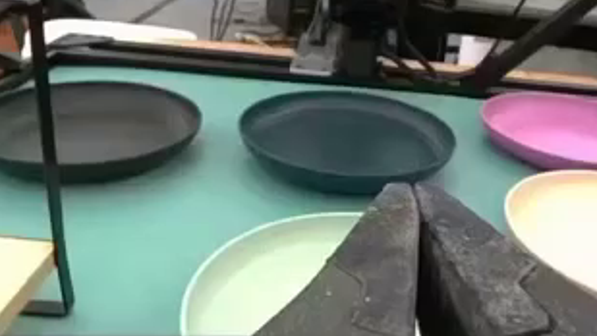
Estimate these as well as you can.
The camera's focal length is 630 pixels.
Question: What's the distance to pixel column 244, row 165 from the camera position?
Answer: 55.7 centimeters

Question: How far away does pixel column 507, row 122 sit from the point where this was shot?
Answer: 65.6 centimeters

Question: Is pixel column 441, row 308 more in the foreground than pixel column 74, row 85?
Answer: yes

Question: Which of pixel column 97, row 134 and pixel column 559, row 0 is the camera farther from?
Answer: pixel column 559, row 0

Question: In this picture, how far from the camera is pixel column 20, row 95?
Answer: 60.1 centimeters

